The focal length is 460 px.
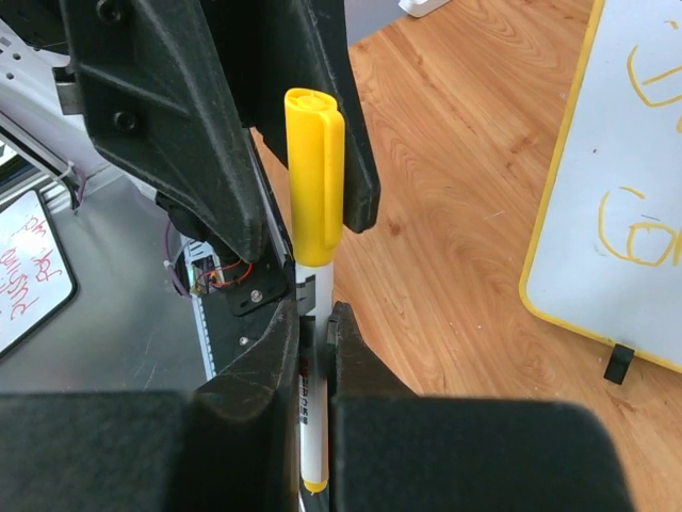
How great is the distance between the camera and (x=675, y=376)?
1.157 ft

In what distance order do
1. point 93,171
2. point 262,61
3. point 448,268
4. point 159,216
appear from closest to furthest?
point 262,61 → point 448,268 → point 159,216 → point 93,171

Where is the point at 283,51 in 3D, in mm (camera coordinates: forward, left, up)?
(127, 16, 57)

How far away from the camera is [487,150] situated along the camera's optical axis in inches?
20.34

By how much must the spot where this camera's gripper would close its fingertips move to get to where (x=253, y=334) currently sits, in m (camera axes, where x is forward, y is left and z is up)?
(0.345, 0.088, -0.066)

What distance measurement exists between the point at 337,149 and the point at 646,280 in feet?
1.027

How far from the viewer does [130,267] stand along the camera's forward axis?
616 mm

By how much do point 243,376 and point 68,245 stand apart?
71.5 centimetres

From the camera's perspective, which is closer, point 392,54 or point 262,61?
point 262,61

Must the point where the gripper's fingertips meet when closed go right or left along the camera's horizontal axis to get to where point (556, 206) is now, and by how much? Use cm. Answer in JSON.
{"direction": "right", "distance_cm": 16.7}

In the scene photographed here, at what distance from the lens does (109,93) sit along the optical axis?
0.132 metres

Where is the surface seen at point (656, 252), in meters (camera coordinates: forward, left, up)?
(0.311, -0.216, 0.003)

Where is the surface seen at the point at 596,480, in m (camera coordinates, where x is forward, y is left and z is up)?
(0.032, -0.018, -0.016)

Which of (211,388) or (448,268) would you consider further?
(448,268)

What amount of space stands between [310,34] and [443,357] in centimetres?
35.5

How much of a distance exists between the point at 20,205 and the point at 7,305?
211 mm

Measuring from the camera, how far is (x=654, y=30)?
0.883 ft

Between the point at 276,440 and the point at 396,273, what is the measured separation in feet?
1.403

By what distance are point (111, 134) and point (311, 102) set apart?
0.075 meters

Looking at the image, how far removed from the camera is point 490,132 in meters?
0.527

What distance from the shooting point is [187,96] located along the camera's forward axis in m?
0.104

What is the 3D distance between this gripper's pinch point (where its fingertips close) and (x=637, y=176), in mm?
264

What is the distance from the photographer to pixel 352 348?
0.105 m

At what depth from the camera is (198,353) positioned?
0.510 metres

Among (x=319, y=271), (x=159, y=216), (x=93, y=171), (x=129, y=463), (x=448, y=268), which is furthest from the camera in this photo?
(x=93, y=171)

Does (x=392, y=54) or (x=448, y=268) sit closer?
(x=448, y=268)

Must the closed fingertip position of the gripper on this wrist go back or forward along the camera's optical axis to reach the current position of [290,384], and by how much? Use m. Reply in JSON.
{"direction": "back", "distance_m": 0.062}
